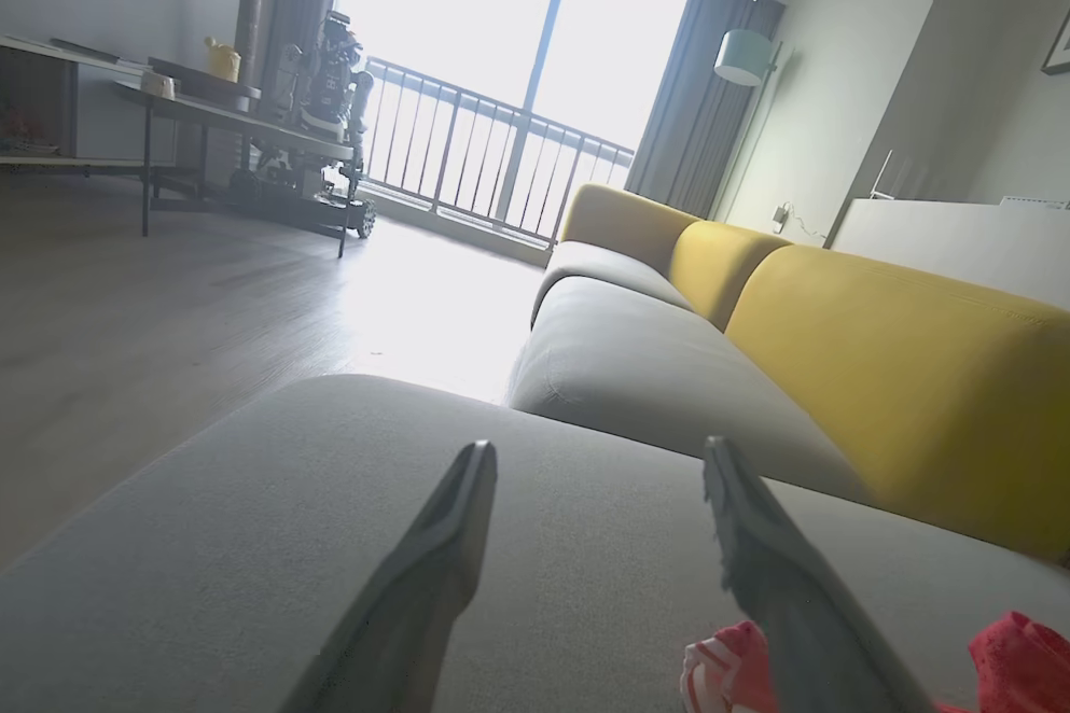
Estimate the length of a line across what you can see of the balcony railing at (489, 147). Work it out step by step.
True size ≈ 75.1 cm
Opposite edges: (465, 213), (505, 104)
Size in pixels = √((505 − 465)² + (213 − 104)²) = 116 px
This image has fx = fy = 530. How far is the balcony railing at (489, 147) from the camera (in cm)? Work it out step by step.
Depth = focal length × true size ÷ size in pixels = 530 × 75.1 ÷ 116 = 343.1 cm
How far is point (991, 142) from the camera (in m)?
1.54
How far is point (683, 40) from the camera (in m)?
3.21
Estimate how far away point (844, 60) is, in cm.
212.9
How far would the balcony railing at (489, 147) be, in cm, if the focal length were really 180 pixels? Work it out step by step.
Depth = focal length × true size ÷ size in pixels = 180 × 75.1 ÷ 116 = 116.5 cm
